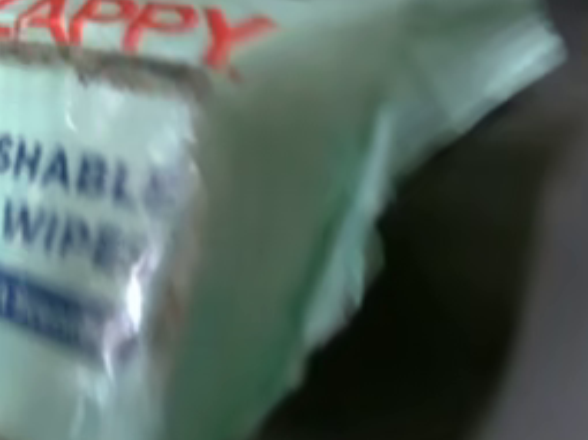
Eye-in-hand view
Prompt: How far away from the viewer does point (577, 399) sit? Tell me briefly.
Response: From the viewpoint of this photo, point (577, 399) is 9.7 cm away.

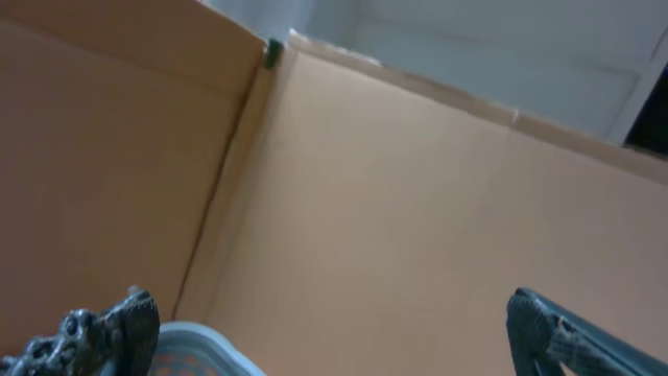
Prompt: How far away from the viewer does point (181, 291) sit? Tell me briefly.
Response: From the viewpoint of this photo, point (181, 291) is 84.1 cm away.

